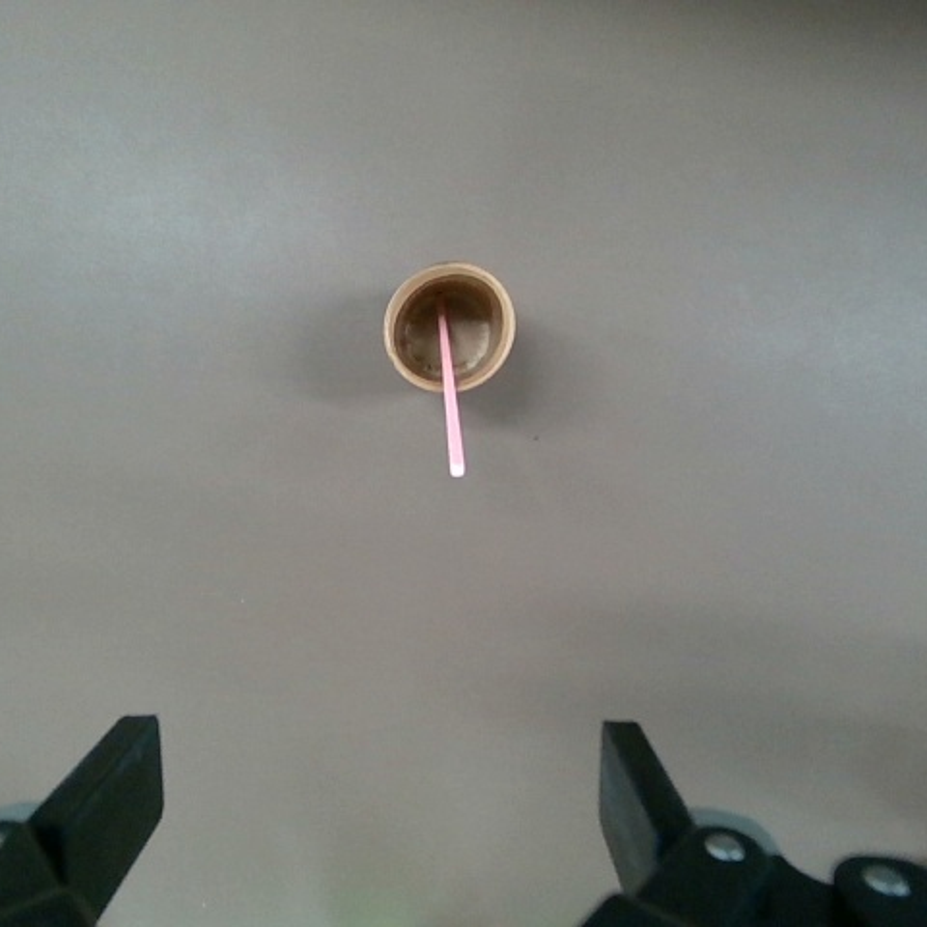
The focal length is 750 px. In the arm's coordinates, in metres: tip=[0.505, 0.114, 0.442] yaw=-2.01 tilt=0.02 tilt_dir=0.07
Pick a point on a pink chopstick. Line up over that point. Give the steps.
Pink chopstick: at (443, 327)
Spot straight below the gripper: (424, 486)
Offset right in the picture ≈ 0.016 m
Offset up in the picture ≈ 0.119 m
Picture right, in the arm's axes = (cos(yaw), sin(yaw)) = (cos(-2.01), sin(-2.01)) = (-0.425, -0.905)
Picture up, in the arm's axes = (-sin(yaw), cos(yaw)) = (0.905, -0.425)
Move = offset right · picture right + offset up · picture up = 0.016 · (-0.425, -0.905) + 0.119 · (0.905, -0.425) = (0.101, -0.065) m
Goal = tip + move = (0.505, 0.114) + (0.101, -0.065) = (0.606, 0.049) m
Length of the move = √(0.101² + (-0.065)²) = 0.120 m
Already lined up (within 0.02 m)? 0.120 ≥ 0.02, so no
